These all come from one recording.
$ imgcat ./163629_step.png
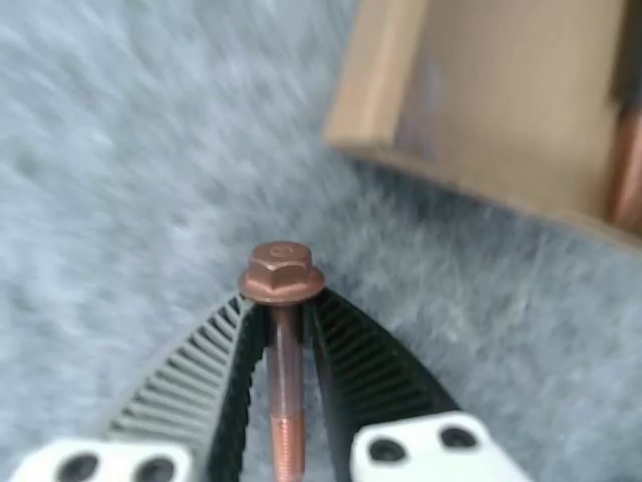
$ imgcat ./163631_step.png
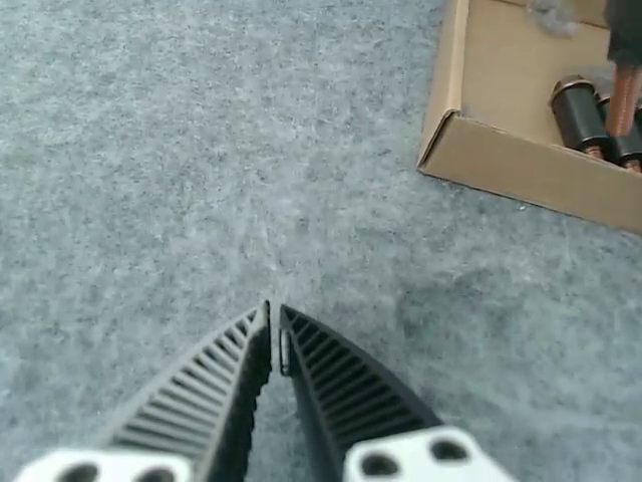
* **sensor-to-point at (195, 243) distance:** 0.192 m
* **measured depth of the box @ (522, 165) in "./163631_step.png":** 0.203 m
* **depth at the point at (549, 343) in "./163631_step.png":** 0.187 m
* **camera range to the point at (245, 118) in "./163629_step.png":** 0.126 m
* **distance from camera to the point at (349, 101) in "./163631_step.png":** 0.236 m
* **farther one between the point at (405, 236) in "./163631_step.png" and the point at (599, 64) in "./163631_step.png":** The point at (599, 64) in "./163631_step.png"
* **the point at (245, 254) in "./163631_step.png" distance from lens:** 0.192 m
